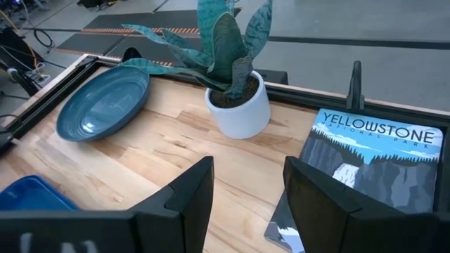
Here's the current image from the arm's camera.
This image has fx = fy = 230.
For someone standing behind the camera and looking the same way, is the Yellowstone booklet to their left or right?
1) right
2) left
1

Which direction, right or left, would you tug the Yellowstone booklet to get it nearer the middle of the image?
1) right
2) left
2

